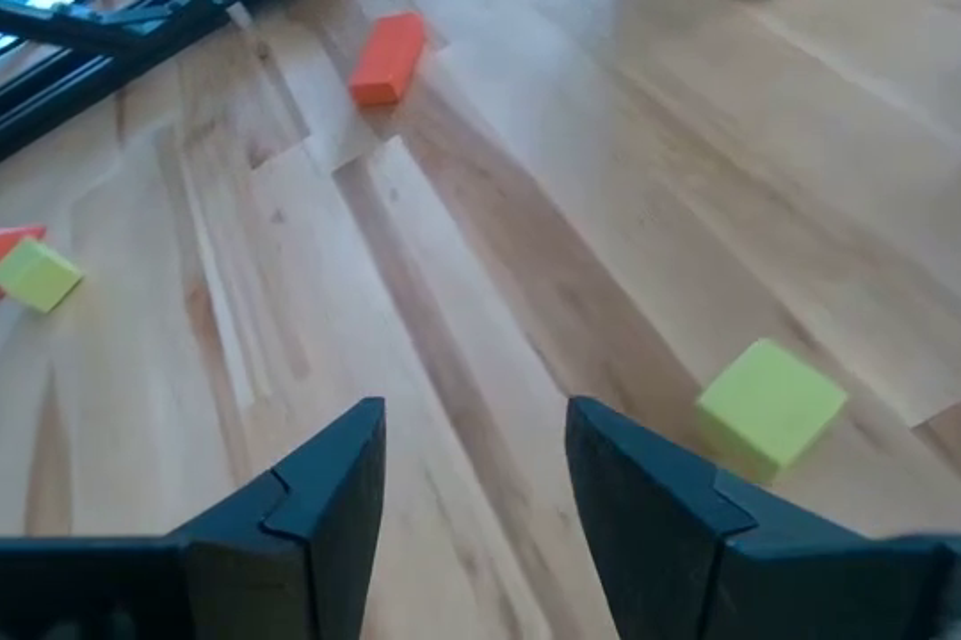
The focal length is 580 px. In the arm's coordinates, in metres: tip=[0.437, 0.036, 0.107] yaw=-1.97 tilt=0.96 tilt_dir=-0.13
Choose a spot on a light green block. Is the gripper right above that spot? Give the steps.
Light green block: pixel (769, 402)
Going straight down, the gripper lands at: (573, 538)
Error right in the picture ≈ 0.067 m
Error up in the picture ≈ 0.029 m
Picture right, in the arm's axes = (cos(yaw), sin(yaw)) = (cos(-1.97), sin(-1.97)) = (-0.389, -0.921)
Picture up, in the arm's axes = (-sin(yaw), cos(yaw)) = (0.921, -0.389)
Move = error right × picture right + error up × picture up = 0.067 × (-0.389, -0.921) + 0.029 × (0.921, -0.389) = (0.001, -0.073) m
Goal = tip + move = (0.437, 0.036) + (0.001, -0.073) = (0.438, -0.037) m
Distance to move = √(0.001² + (-0.073)²) = 0.073 m
Lined up (within 0.02 m)? 0.073 ≥ 0.02, so no
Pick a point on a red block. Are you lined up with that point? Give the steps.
Red block: pixel (387, 64)
Going straight down, the gripper lands at: (573, 538)
Error right in the picture ≈ -0.071 m
Error up in the picture ≈ 0.267 m
Picture right, in the arm's axes = (cos(yaw), sin(yaw)) = (cos(-1.97), sin(-1.97)) = (-0.389, -0.921)
Picture up, in the arm's axes = (-sin(yaw), cos(yaw)) = (0.921, -0.389)
Move = error right × picture right + error up × picture up = -0.071 × (-0.389, -0.921) + 0.267 × (0.921, -0.389) = (0.274, -0.038) m
Goal = tip + move = (0.437, 0.036) + (0.274, -0.038) = (0.711, -0.002) m
Distance to move = √(0.274² + (-0.038)²) = 0.277 m
Lined up (within 0.02 m)? 0.277 ≥ 0.02, so no
